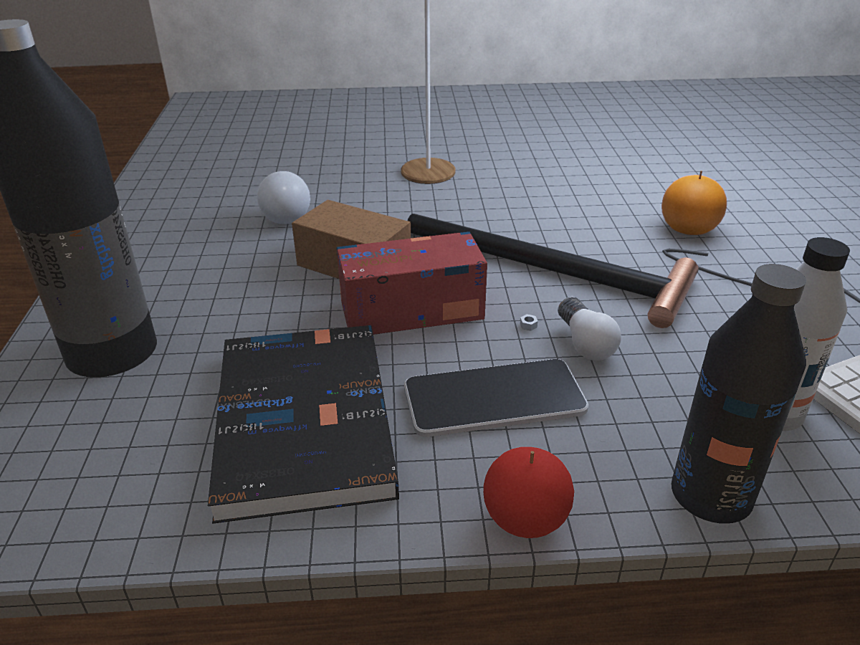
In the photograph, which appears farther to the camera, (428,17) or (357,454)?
(428,17)

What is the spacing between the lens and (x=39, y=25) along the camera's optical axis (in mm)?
3464

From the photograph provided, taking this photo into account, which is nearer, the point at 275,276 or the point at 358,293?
the point at 358,293

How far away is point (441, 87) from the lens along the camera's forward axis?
55.11 inches

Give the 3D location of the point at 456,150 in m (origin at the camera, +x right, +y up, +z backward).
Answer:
(0.041, 0.267, -1.151)

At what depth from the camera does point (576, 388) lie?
676 mm

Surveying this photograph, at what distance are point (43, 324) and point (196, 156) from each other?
446 millimetres

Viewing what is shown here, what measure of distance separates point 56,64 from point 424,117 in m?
3.051

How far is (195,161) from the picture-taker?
3.683ft

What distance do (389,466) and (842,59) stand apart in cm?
134.0

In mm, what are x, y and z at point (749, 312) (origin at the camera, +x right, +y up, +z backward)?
(208, 6, -481)

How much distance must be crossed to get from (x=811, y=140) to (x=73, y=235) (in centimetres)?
108.8

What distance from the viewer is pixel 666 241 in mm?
913

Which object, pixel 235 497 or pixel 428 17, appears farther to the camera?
pixel 428 17

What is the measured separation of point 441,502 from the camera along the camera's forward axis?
57.8 cm

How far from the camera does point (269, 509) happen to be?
0.567 metres

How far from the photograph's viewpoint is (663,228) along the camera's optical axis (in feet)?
3.086
